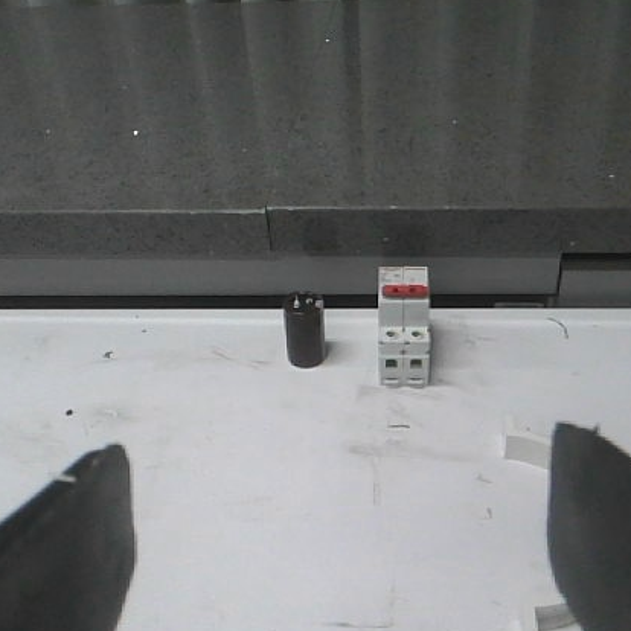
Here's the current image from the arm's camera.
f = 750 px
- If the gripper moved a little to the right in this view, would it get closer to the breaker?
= yes
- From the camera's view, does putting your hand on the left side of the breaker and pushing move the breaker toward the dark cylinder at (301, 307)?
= no
